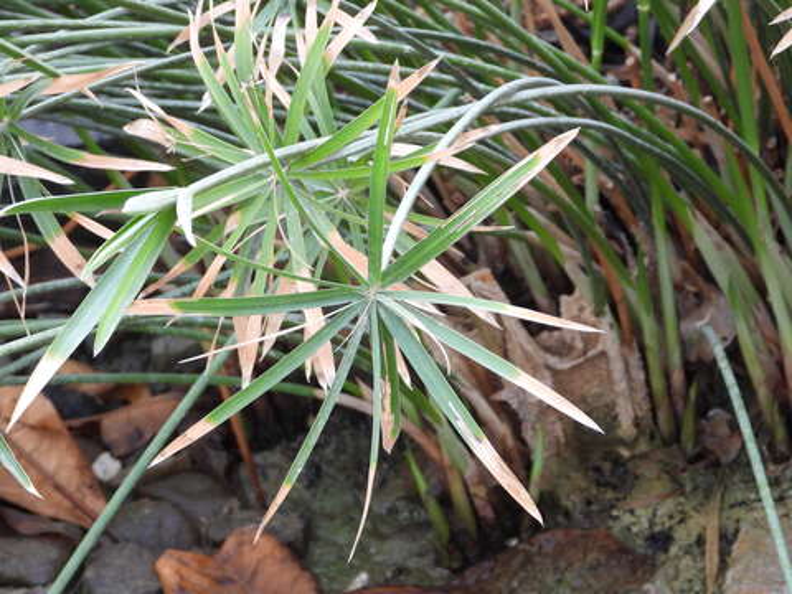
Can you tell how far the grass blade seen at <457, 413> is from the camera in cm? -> 69.5 centimetres.
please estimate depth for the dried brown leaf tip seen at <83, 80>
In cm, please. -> 78.8 centimetres.
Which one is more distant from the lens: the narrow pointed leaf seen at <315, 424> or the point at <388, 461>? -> The point at <388, 461>.
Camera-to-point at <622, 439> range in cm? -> 103.3 centimetres.
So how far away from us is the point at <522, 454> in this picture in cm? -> 102.5 centimetres.
